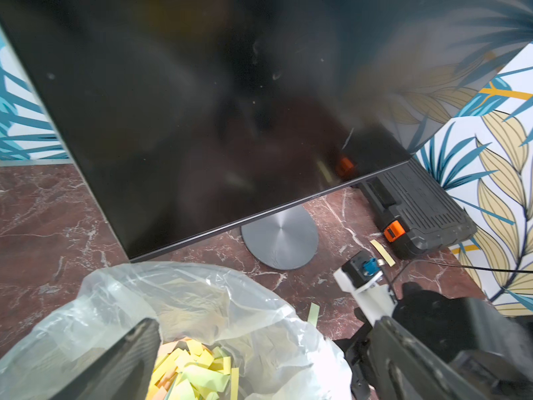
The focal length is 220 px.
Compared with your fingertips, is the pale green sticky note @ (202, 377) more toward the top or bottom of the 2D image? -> bottom
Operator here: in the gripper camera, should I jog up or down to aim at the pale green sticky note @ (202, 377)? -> down
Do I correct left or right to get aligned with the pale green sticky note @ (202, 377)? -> left
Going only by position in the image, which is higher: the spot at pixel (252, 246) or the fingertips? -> the spot at pixel (252, 246)
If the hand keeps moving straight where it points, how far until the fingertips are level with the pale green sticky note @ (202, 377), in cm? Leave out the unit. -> 11.1
